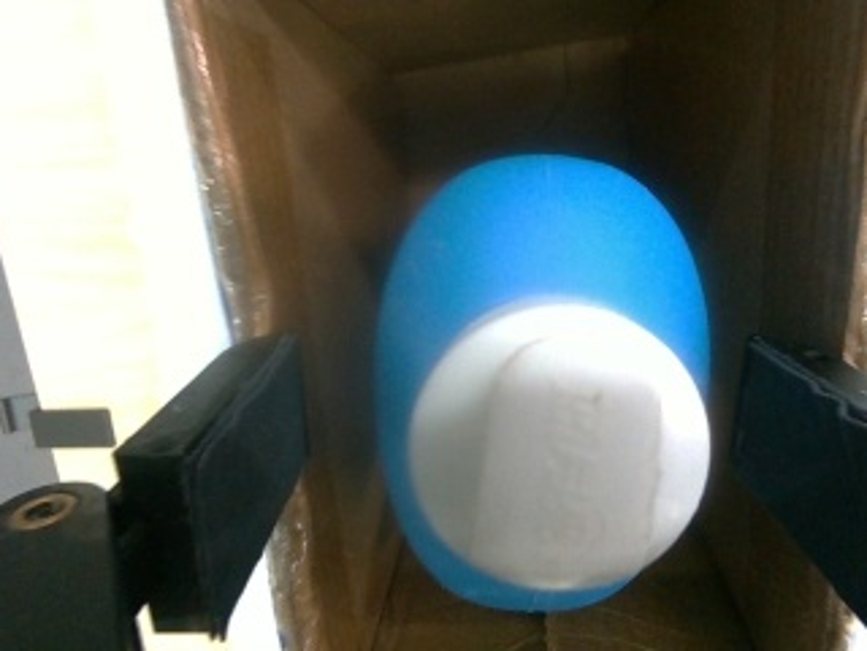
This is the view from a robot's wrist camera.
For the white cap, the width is 3.1 cm.
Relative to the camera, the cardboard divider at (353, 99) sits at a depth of 16.5 cm.
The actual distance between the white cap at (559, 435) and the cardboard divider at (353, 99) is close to 13.6 cm.
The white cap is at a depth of 5.8 cm.
